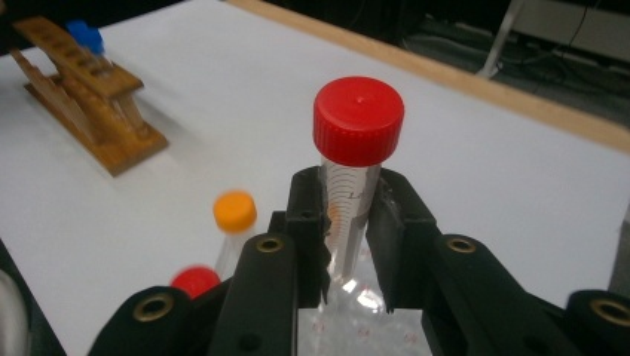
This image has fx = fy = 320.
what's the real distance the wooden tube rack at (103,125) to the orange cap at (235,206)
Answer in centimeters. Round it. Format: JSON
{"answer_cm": 31}
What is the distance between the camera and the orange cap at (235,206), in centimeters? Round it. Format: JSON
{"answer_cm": 16}
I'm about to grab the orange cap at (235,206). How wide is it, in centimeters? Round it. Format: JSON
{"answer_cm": 2}
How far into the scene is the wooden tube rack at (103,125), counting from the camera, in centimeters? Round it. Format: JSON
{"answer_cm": 38}
